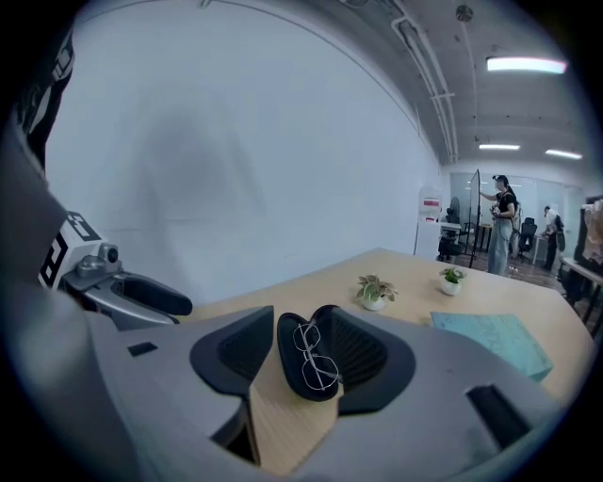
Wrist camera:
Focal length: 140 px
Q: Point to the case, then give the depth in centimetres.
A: (309, 361), 18 cm
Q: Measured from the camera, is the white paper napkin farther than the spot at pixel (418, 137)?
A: no white paper napkin in view
